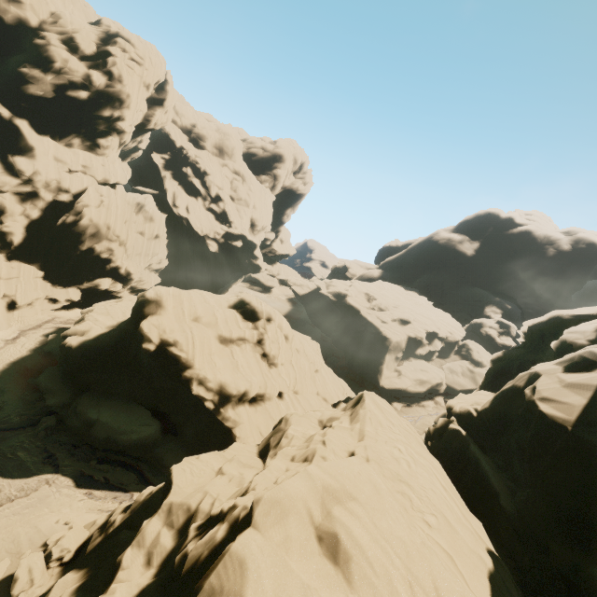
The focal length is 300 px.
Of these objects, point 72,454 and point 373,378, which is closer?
point 72,454

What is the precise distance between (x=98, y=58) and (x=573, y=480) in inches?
2284

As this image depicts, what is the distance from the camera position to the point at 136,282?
4856cm

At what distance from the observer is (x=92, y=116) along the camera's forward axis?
38.3 m

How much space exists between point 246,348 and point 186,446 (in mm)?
8333

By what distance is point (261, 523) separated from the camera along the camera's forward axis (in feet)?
23.5

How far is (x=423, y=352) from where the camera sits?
5084 cm

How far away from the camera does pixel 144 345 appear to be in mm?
20312

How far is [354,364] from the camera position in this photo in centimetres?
4909

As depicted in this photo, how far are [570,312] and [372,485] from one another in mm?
29047

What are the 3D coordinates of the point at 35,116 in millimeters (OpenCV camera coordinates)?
(-30789, -21383, 35000)

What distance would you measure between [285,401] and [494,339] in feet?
169

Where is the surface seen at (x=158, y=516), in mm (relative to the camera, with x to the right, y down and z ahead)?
(-5144, 7981, 10938)

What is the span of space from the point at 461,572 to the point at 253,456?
8.85 metres

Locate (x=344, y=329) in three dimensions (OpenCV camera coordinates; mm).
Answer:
(8730, 5908, 56438)

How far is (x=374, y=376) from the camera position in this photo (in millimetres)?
46781

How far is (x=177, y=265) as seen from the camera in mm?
54781

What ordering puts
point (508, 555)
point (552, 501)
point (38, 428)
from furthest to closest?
1. point (38, 428)
2. point (508, 555)
3. point (552, 501)

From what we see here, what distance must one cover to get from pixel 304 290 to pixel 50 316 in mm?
42957

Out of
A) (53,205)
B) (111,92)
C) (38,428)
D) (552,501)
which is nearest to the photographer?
(552,501)

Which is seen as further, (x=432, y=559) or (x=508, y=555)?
(x=508, y=555)

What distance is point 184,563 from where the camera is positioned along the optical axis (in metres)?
7.82

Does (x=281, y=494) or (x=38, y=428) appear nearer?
(x=281, y=494)
